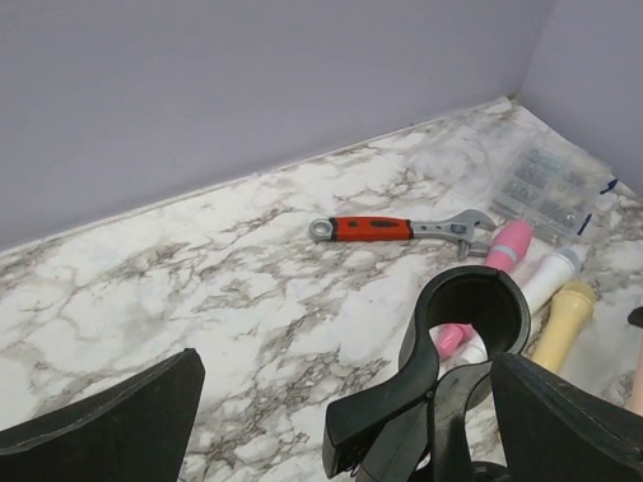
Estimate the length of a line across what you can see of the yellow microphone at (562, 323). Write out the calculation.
Physical span ≈ 3.7 cm
Endpoints: (549, 317), (579, 332)
Span in the image = √((579 - 549)² + (332 - 317)²) = 34 px
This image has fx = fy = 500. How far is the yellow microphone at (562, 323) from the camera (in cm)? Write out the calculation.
Distance from the camera = focal length × physical span / span in the image = 500 × 3.7 / 34 = 54.4 cm
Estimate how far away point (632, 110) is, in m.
0.81
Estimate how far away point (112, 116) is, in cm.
52.2
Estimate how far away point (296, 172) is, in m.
0.70
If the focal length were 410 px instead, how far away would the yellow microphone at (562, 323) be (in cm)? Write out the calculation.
Distance from the camera = focal length × physical span / span in the image = 410 × 3.7 / 34 = 44.6 cm
